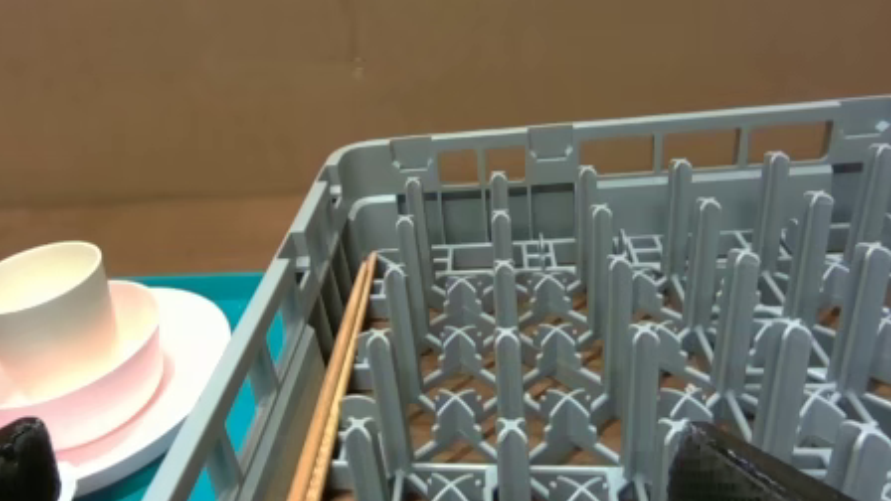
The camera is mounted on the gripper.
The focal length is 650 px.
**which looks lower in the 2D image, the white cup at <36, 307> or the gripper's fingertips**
the gripper's fingertips

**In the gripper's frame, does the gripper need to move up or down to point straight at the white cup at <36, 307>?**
down

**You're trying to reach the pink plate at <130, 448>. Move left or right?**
left

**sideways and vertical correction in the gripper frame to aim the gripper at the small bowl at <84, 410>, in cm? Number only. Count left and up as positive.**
[+14.7, -16.2]

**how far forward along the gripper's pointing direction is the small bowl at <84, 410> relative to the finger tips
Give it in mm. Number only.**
193

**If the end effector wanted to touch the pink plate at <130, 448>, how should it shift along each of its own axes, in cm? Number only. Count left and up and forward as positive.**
[+12.1, -17.7, +18.2]

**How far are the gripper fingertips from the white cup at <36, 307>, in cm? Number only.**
29.0

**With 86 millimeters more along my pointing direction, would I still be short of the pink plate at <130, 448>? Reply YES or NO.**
YES

